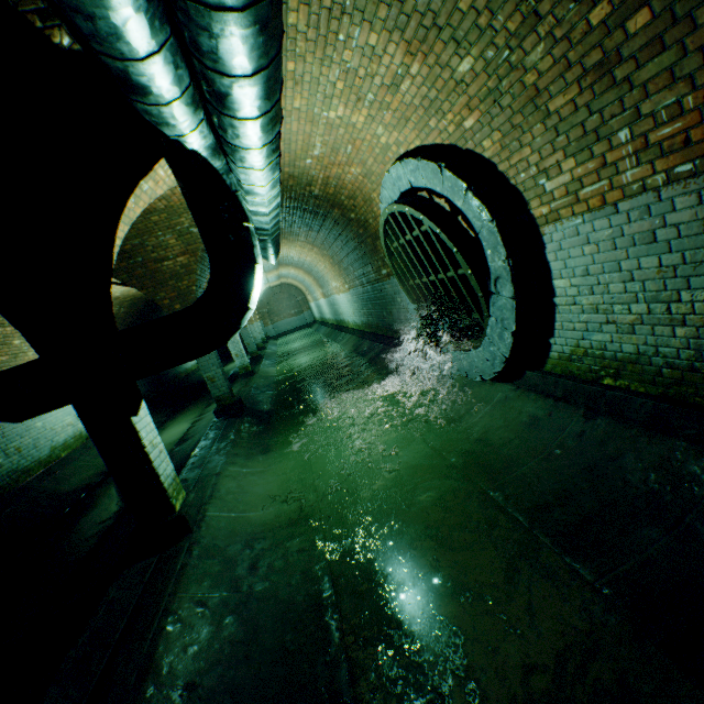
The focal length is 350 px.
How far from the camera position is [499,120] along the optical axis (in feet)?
10.8

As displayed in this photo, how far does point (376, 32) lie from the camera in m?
3.19

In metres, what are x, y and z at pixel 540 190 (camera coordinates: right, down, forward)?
(1.78, -1.52, 3.32)

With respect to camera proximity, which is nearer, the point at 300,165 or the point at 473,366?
the point at 473,366

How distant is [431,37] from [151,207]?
5.18m

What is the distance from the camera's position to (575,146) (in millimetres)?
2814

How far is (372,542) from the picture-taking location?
3.50m

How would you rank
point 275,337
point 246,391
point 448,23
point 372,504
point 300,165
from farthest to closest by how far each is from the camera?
point 275,337
point 246,391
point 300,165
point 372,504
point 448,23

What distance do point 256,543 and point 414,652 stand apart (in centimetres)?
201

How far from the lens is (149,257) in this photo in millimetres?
7320

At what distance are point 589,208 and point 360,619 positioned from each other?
381cm

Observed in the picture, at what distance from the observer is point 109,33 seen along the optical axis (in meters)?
2.03

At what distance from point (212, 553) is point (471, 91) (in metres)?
5.15

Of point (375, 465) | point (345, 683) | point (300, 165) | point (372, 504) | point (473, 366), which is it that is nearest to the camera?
point (345, 683)

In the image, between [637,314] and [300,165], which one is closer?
[637,314]

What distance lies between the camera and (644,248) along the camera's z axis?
265 cm

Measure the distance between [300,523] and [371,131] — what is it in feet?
16.4

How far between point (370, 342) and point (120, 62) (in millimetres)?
10174

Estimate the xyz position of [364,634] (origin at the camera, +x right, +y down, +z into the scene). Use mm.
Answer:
(94, 2099, 2619)

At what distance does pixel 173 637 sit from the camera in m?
2.63

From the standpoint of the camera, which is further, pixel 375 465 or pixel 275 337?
pixel 275 337

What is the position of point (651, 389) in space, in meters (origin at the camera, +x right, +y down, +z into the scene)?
(2.59, 0.33, 3.04)

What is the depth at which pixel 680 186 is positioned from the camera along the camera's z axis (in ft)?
7.52
